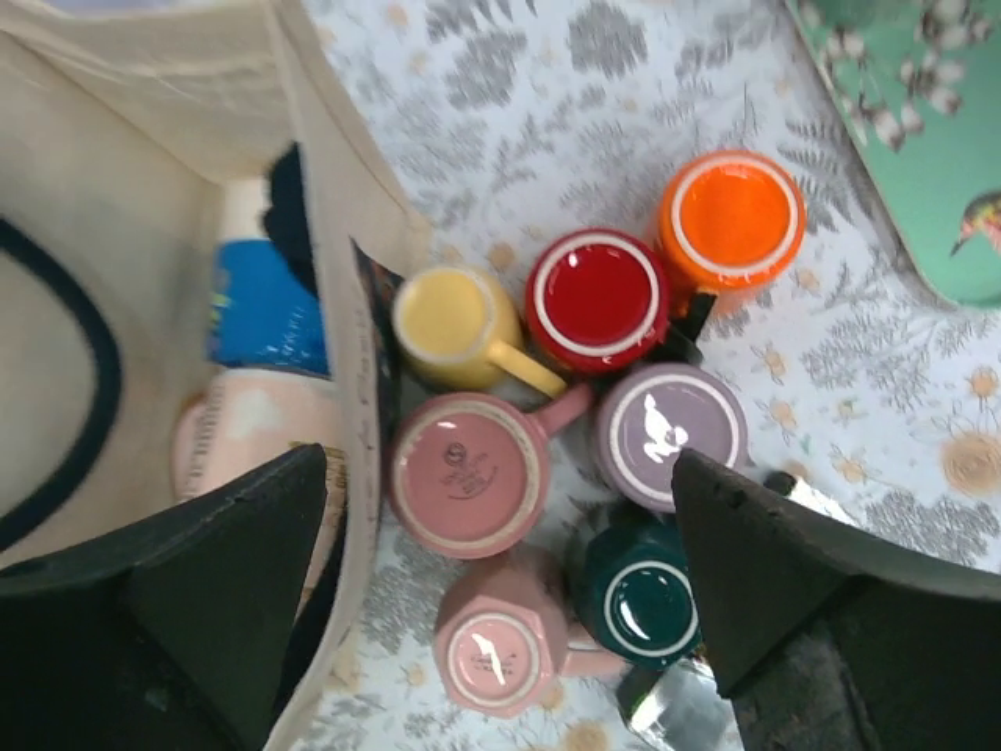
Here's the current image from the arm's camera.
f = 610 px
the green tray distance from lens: 42 centimeters
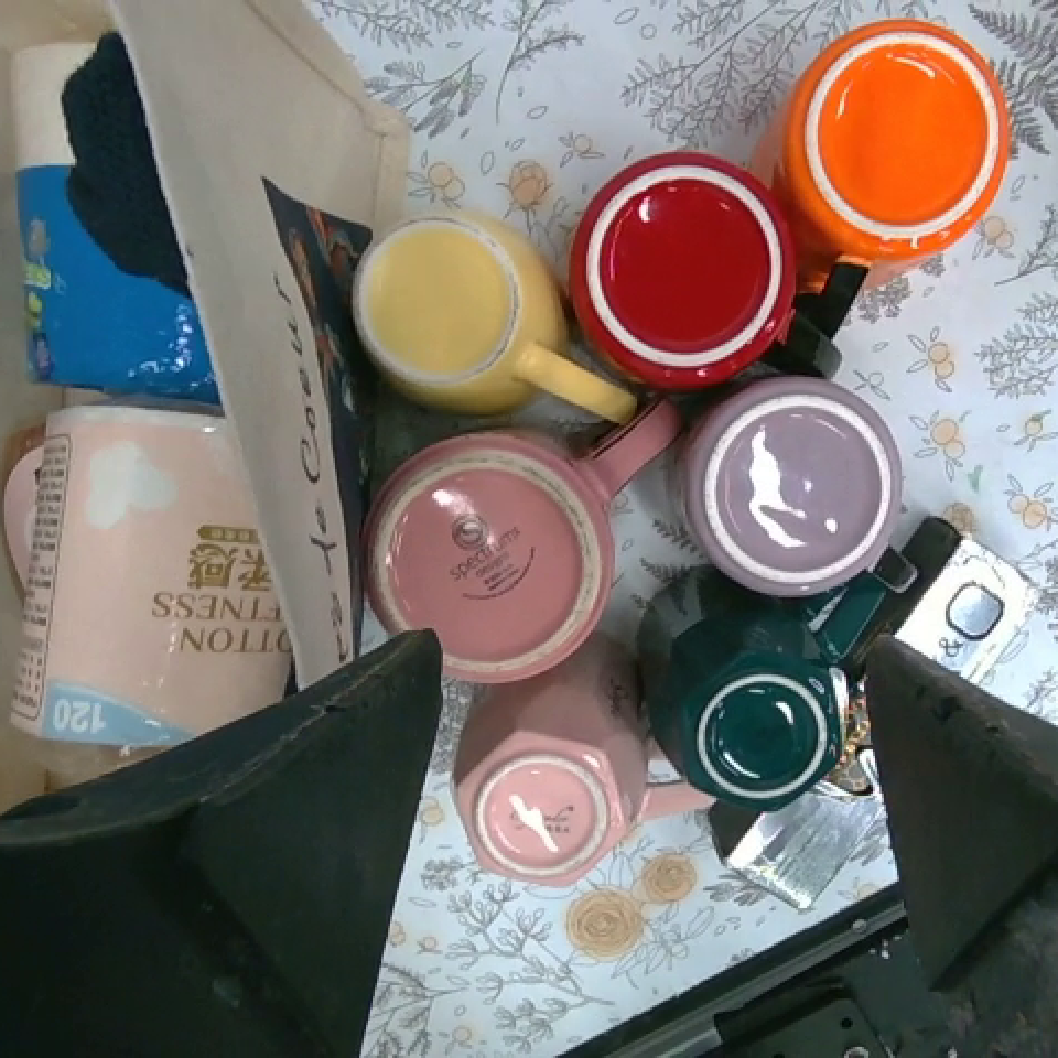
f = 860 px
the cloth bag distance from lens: 25 centimeters
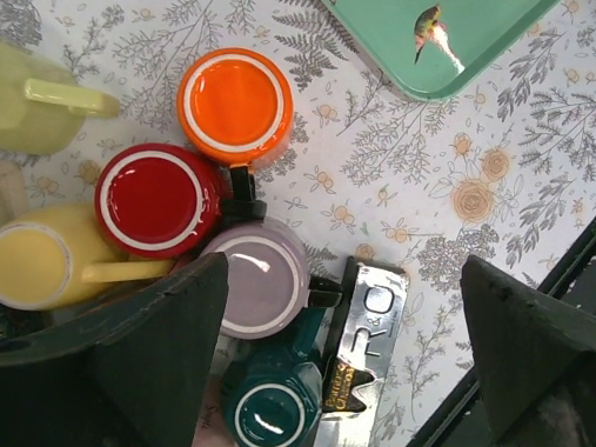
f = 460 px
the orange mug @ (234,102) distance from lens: 33 centimeters
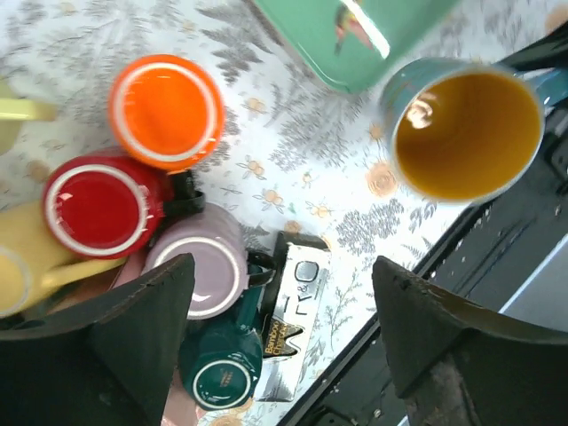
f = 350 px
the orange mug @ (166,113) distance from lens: 25 centimeters
